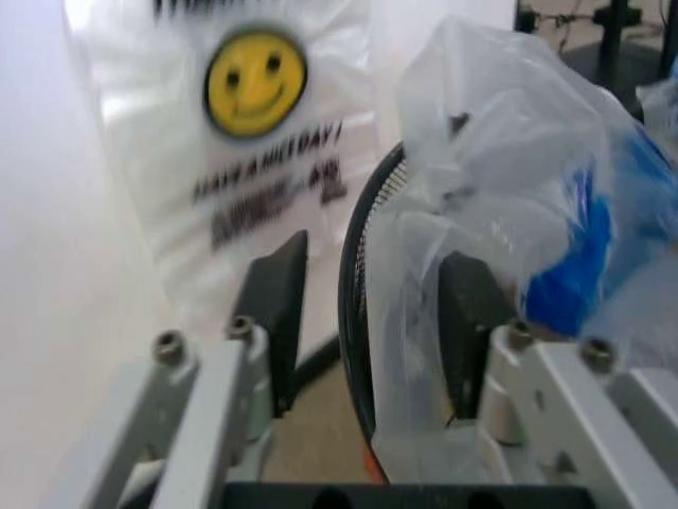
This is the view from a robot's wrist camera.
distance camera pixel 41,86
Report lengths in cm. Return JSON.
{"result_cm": 31.7}
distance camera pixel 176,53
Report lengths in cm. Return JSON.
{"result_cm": 33.7}
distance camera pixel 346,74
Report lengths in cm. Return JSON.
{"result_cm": 43.7}
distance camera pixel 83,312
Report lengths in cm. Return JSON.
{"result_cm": 39.7}
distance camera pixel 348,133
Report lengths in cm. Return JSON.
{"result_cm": 46.5}
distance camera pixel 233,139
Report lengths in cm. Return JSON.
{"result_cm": 39.4}
